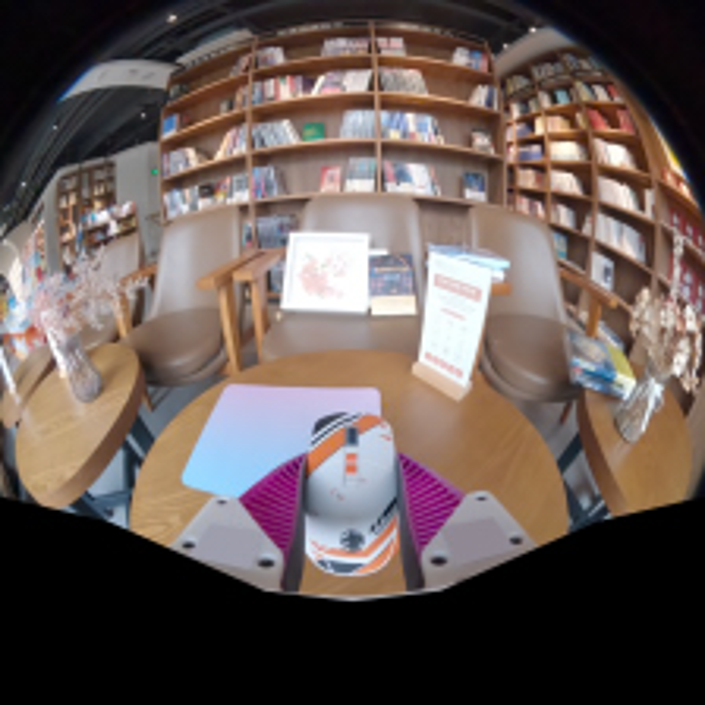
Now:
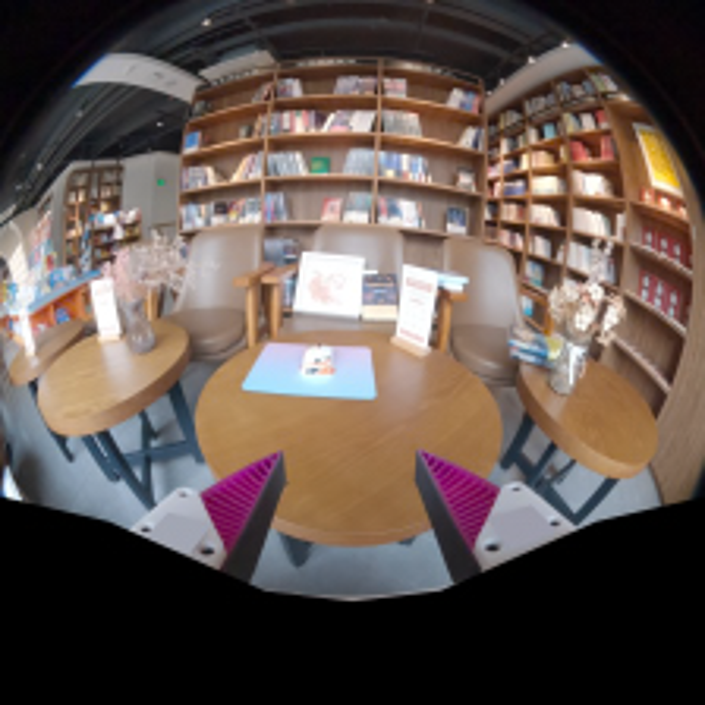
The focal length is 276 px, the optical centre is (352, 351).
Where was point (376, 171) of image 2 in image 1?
[378, 133]
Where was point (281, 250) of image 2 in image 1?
[276, 229]
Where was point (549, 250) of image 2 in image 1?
[573, 220]
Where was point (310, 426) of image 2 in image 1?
hidden
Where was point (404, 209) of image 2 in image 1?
[414, 174]
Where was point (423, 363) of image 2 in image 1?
[461, 412]
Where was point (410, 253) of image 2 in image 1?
[426, 224]
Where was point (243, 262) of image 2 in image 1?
[221, 253]
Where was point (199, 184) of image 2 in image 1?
[181, 167]
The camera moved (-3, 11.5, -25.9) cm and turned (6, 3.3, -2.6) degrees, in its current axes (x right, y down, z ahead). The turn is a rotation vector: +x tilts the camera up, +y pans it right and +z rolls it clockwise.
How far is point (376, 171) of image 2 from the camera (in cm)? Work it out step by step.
Same point in image 1: (378, 133)
Lens distortion: too large to triangulate
Depth ≈ 167.9 cm
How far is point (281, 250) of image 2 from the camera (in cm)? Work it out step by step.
Same point in image 1: (276, 229)
Lens distortion: too large to triangulate
Depth ≈ 209.4 cm
